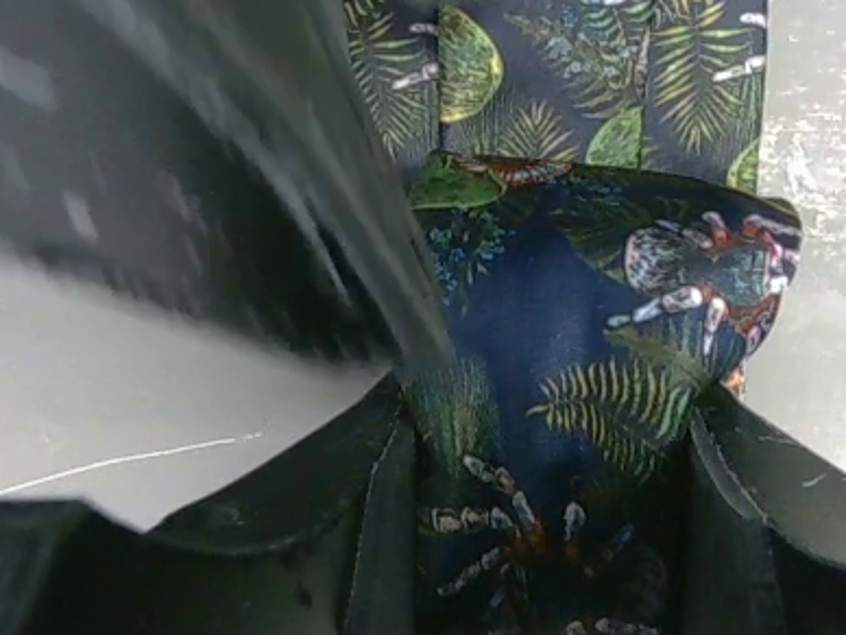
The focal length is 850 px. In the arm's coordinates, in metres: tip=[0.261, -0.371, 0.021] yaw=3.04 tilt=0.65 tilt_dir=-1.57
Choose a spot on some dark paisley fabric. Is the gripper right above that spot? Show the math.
Dark paisley fabric: at (609, 291)
Going straight down, the gripper lands at: (555, 357)
Gap right in the image ~ 0.010 m
Gap up in the image ~ 0.022 m
Image right, in the arm's axes = (cos(yaw), sin(yaw)) = (cos(3.04), sin(3.04)) = (-0.995, 0.101)
Image up, in the arm's axes = (-sin(yaw), cos(yaw)) = (-0.101, -0.995)
Move = gap right * image right + gap up * image up = 0.010 * (-0.995, 0.101) + 0.022 * (-0.101, -0.995) = (-0.012, -0.021) m
Target = tip + move = (0.261, -0.371) + (-0.012, -0.021) = (0.249, -0.392) m
Length of the move = sqrt((-0.012)**2 + (-0.021)**2) = 0.024 m
Lined up (within 0.02 m)? 0.024 >= 0.02, so no
